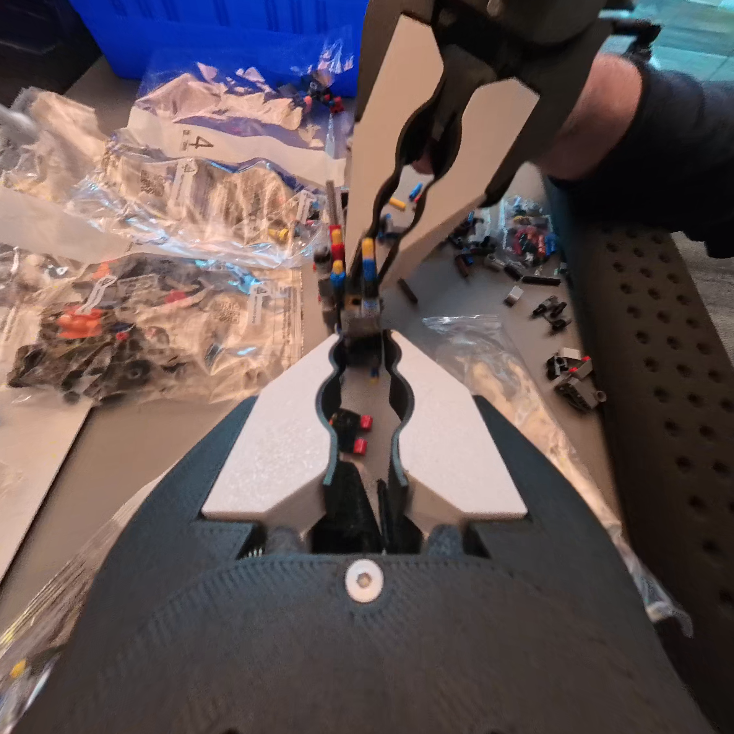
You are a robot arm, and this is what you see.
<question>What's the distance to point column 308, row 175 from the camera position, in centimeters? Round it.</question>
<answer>Seen from the camera, point column 308, row 175 lies at a depth of 28 centimeters.</answer>
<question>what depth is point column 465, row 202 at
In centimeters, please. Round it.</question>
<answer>The camera sees point column 465, row 202 at a depth of 13 centimeters.</answer>
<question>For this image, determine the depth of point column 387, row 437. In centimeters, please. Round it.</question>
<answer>Point column 387, row 437 appears at a camera distance of 19 centimeters.</answer>
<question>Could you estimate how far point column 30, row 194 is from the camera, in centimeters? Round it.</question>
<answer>Relative to the camera, point column 30, row 194 sits at a depth of 21 centimeters.</answer>
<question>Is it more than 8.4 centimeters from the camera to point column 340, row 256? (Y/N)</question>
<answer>Y</answer>
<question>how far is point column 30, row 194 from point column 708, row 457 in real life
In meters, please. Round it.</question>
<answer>From point column 708, row 457 to point column 30, row 194 it is 0.47 meters.</answer>
